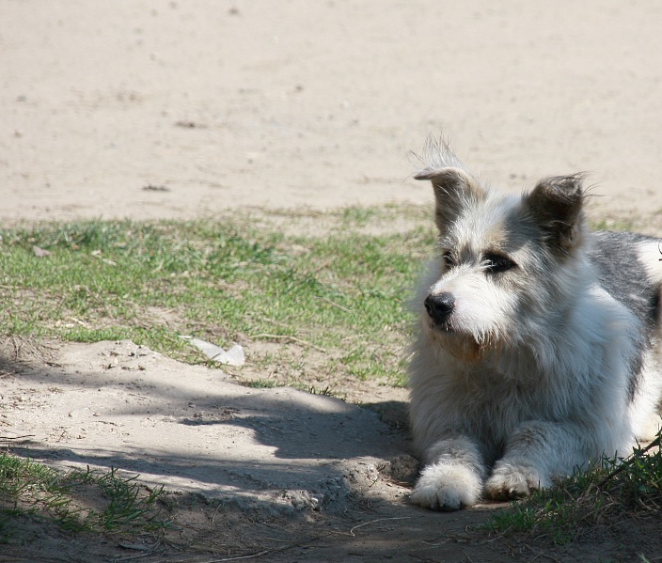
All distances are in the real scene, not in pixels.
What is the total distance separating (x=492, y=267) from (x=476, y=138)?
54.4 ft

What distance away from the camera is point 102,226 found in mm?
18317

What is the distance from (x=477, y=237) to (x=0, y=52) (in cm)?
2350

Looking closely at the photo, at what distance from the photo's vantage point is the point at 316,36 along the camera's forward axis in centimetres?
3563

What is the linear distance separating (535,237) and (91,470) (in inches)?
115

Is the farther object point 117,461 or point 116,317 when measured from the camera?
point 116,317

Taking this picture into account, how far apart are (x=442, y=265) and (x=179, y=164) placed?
13938mm

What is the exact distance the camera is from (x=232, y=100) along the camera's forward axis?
1188 inches

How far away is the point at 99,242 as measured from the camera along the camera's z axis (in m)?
17.4

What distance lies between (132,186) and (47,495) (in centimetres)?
1438

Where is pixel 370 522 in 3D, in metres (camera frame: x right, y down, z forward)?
(0.18, 1.10, 9.48)

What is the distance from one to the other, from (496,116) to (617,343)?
697 inches

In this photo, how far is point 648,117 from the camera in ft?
93.2

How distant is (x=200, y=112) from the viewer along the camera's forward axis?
95.7 ft

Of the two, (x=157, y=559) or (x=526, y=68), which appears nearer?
(x=157, y=559)

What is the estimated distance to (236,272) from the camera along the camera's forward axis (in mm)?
16955

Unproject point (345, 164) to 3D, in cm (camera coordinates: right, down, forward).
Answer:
(18, -142, 2539)

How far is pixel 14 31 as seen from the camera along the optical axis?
35.3m

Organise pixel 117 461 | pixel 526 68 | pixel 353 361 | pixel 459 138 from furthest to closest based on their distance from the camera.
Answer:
pixel 526 68 > pixel 459 138 > pixel 353 361 > pixel 117 461

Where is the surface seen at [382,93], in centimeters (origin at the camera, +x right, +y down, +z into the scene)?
(76, -280, 3107)

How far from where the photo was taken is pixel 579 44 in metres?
34.3

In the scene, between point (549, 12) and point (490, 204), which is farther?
point (549, 12)

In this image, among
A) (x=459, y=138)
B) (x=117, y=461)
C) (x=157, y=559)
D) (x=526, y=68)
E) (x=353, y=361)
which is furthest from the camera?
(x=526, y=68)
